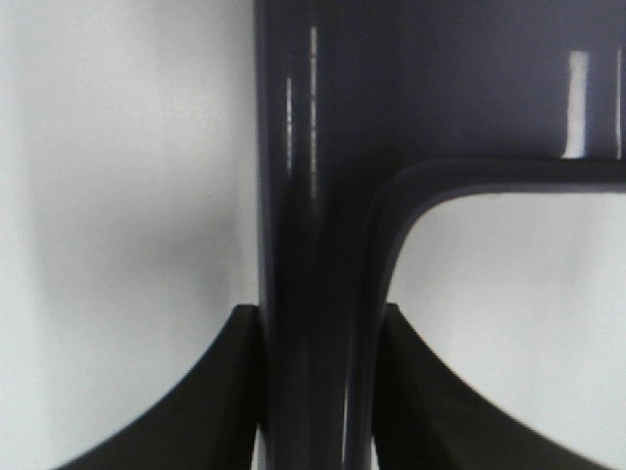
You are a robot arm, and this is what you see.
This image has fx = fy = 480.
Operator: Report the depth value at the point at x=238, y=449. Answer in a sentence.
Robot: Measured from the camera, the point at x=238, y=449 is 8.1 centimeters away.
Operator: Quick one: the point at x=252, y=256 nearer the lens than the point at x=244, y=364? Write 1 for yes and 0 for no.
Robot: 0
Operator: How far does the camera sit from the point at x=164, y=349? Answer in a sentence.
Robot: From where the picture was taken, the point at x=164, y=349 is about 15.6 centimeters away.
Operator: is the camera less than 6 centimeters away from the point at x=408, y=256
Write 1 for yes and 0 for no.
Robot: 0
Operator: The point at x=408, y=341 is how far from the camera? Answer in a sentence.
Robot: Measured from the camera, the point at x=408, y=341 is 9.7 centimeters away.
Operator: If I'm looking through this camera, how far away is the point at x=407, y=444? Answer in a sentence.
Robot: In this image, the depth of the point at x=407, y=444 is roughly 7.9 centimeters.
